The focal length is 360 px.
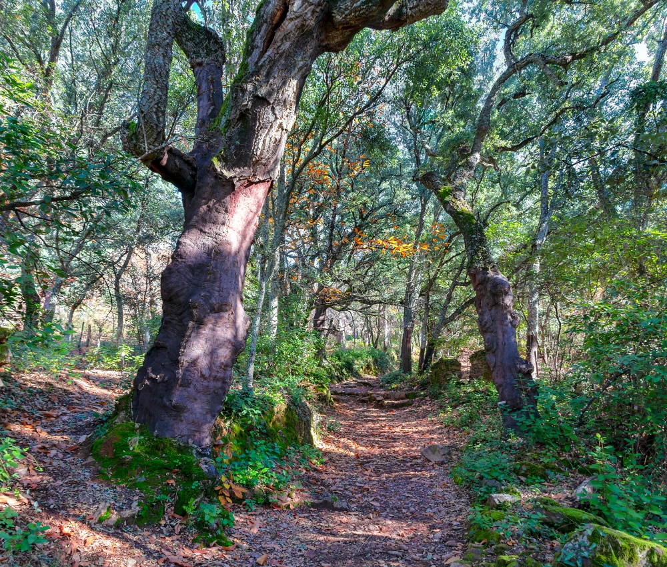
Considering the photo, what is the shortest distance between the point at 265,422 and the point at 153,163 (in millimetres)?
4106

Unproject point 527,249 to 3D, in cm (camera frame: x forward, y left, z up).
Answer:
(1131, -616, 109)

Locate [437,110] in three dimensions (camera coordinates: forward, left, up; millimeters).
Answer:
(14203, -4139, 6908)

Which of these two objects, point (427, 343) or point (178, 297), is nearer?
point (178, 297)

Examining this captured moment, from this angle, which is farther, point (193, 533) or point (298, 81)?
point (298, 81)

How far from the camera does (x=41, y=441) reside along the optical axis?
397 centimetres

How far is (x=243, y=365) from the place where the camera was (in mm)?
8117

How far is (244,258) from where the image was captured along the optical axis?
470 centimetres

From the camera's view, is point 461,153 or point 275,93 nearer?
point 275,93

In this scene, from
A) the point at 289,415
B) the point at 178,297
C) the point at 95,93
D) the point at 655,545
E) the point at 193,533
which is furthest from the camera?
the point at 95,93

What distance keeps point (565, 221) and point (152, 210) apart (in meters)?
13.5

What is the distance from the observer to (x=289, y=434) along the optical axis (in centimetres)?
627

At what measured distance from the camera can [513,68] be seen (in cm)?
920

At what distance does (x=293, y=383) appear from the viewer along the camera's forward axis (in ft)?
24.5

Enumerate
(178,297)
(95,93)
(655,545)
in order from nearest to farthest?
(655,545), (178,297), (95,93)

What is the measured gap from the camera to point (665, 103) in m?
6.71

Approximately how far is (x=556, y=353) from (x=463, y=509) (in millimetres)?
5673

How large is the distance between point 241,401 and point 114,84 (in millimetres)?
8361

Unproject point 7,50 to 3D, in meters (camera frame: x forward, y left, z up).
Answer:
(8.29, 7.59, 5.43)

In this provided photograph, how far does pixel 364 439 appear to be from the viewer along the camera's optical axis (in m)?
8.43

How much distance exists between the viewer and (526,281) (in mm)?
10430

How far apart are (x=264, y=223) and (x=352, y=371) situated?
12853 millimetres

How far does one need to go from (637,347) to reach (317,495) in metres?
4.62
